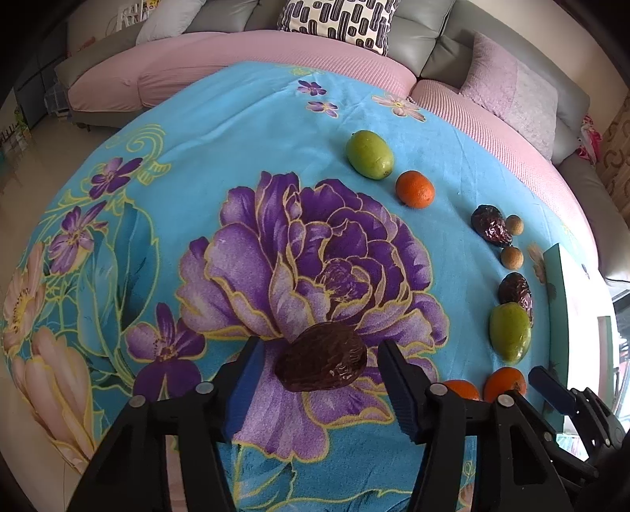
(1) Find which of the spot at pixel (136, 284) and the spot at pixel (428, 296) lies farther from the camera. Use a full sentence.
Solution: Of the spot at pixel (136, 284) and the spot at pixel (428, 296), the more remote from the camera is the spot at pixel (428, 296).
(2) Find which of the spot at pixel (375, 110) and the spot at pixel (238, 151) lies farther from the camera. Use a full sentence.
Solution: Of the spot at pixel (375, 110) and the spot at pixel (238, 151), the more remote from the camera is the spot at pixel (375, 110).
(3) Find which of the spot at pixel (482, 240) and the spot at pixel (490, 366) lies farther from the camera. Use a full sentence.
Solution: Of the spot at pixel (482, 240) and the spot at pixel (490, 366), the more remote from the camera is the spot at pixel (482, 240).
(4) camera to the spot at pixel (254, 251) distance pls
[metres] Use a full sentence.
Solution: Relative to the camera, the spot at pixel (254, 251) sits at a depth of 0.140 metres.
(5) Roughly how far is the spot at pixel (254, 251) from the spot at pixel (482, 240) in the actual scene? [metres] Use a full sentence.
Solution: Between the spot at pixel (254, 251) and the spot at pixel (482, 240), the distance is 0.207 metres.
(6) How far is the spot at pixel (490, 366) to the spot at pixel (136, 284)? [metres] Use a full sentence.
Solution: Measured in 3D, the distance from the spot at pixel (490, 366) to the spot at pixel (136, 284) is 0.251 metres.
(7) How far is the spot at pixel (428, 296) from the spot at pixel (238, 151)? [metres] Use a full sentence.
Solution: The straight-line distance between the spot at pixel (428, 296) and the spot at pixel (238, 151) is 0.185 metres.
